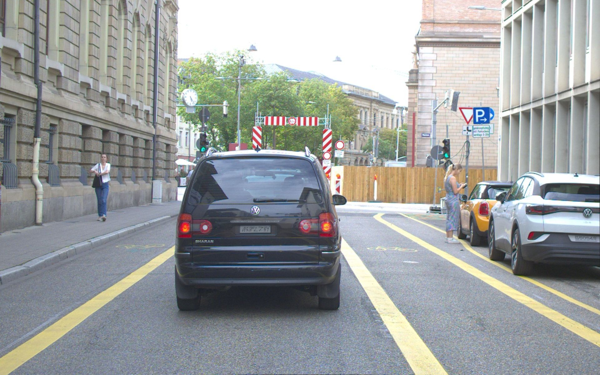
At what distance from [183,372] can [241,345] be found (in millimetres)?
1211

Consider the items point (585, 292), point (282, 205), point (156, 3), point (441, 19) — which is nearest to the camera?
point (282, 205)

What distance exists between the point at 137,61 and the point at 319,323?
30015 millimetres

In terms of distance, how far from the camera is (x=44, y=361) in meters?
8.61

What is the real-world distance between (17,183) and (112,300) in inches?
449

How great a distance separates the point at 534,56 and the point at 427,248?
67.3 ft

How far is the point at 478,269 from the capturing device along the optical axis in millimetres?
17289

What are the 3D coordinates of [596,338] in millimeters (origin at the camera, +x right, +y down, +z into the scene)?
(2858, 1475, 10263)

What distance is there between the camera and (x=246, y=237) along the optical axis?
10604 mm

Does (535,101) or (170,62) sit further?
(170,62)

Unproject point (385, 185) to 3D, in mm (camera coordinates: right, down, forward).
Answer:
(4845, 84, 59130)

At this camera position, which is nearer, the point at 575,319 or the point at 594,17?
the point at 575,319

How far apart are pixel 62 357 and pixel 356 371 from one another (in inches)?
95.0

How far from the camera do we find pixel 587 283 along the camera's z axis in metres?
15.8

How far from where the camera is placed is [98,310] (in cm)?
1168

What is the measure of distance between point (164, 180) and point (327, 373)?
38.3 meters

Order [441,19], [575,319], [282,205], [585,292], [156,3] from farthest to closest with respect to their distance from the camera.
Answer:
[441,19], [156,3], [585,292], [575,319], [282,205]

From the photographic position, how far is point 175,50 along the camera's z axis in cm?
5134

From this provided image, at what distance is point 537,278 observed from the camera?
1633 cm

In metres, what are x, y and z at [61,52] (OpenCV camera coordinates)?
(-6.31, -3.46, 28.56)

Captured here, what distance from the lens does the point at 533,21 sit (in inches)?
1583

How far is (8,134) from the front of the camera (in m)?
21.8

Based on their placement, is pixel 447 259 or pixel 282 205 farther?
pixel 447 259
